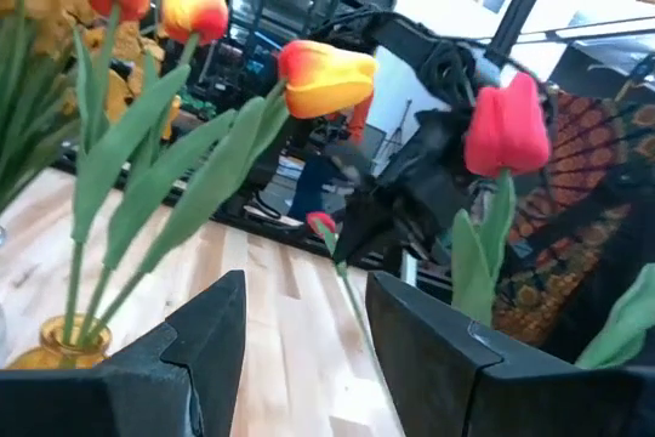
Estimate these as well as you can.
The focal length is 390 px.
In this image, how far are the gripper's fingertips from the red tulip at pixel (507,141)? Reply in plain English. It measures 0.118 m.
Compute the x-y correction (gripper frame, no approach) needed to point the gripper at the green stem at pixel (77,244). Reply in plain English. To line the gripper up with the green stem at pixel (77,244) in its own frame, it should move 0.112 m to the left and 0.025 m down.
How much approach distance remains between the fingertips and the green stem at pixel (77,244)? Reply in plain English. 0.091 m along the approach axis.
